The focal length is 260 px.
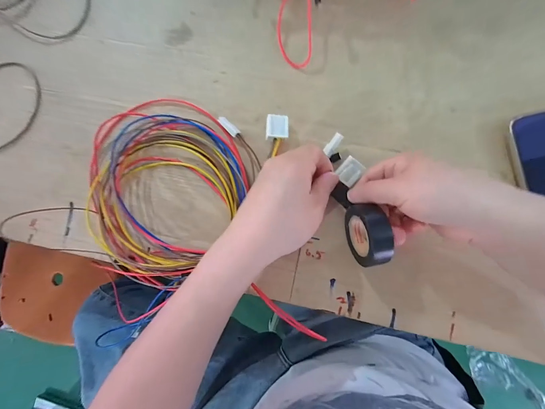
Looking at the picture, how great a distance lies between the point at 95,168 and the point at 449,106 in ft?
1.25

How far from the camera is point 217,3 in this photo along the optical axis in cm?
29.4

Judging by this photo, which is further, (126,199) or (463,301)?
(126,199)

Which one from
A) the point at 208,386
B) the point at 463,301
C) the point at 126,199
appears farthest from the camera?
the point at 208,386

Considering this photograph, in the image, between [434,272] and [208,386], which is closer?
[434,272]

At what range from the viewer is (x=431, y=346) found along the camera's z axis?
0.38 metres

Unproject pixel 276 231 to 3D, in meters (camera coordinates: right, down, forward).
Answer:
(0.003, 0.021, 0.202)

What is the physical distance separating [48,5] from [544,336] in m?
0.64

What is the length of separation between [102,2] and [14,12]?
0.11 meters

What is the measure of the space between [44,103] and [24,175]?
85mm

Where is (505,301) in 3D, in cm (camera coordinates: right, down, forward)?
(21.8, 9.1, 24.3)

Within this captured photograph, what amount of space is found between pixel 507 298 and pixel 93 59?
505mm

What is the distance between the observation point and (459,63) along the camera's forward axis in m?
0.27

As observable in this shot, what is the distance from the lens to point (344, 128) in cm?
26.8

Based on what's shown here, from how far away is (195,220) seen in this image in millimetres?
284

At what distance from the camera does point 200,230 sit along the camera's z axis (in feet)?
0.93

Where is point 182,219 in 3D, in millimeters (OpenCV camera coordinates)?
(-99, 16, 287)

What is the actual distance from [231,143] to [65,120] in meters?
0.19

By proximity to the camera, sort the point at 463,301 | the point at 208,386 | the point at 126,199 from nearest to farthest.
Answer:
the point at 463,301 < the point at 126,199 < the point at 208,386

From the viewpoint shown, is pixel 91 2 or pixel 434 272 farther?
pixel 91 2

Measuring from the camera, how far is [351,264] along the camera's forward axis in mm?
265

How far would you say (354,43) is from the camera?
274mm

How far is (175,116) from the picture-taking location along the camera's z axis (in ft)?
0.95
